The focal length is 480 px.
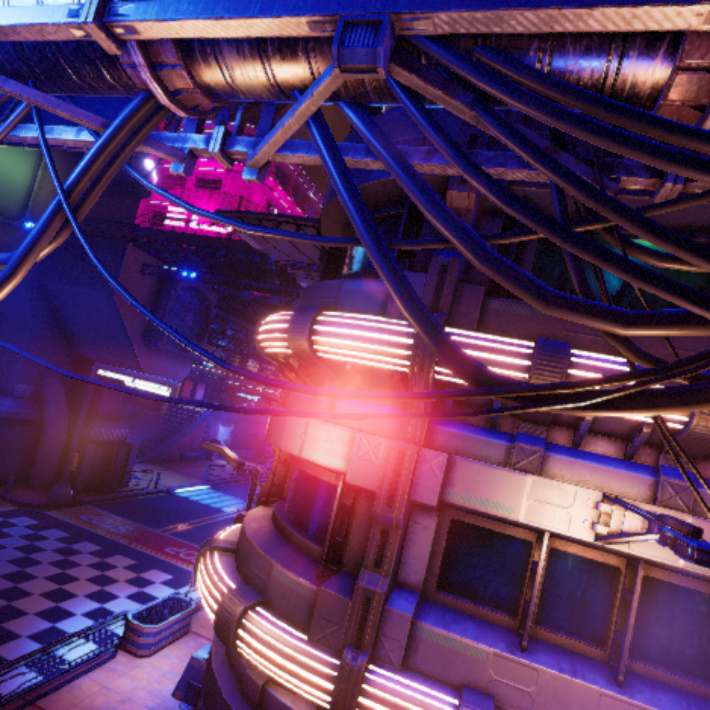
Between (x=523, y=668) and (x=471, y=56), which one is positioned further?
(x=523, y=668)

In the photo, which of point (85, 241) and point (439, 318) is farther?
point (439, 318)

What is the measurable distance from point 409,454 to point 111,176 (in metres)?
5.07

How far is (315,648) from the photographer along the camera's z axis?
655cm

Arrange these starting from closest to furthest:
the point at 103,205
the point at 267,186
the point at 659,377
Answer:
1. the point at 659,377
2. the point at 103,205
3. the point at 267,186

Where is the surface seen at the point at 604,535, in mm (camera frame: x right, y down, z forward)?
(3155, 2281, 6032)

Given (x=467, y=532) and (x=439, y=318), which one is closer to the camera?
(x=439, y=318)

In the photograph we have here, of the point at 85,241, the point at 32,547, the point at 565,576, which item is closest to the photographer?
the point at 85,241

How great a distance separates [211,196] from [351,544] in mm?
53930

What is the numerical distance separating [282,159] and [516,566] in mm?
6455

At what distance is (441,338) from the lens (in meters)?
3.95

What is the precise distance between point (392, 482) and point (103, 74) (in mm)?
5940

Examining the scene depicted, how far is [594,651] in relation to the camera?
251 inches

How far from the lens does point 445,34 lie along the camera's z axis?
11.5 ft

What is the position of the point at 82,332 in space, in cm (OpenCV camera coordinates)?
(-1487, -120, 2656)

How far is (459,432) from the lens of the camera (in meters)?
7.16

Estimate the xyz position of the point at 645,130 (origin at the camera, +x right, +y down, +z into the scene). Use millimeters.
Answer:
(2027, -1555, 3426)

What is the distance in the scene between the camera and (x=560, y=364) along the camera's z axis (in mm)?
6049

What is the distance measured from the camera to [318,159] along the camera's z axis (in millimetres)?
5758

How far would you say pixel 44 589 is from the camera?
52.0 ft

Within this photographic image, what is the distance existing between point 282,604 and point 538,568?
148 inches

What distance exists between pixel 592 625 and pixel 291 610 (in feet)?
14.0

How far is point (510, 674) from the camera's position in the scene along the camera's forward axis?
6.15 m
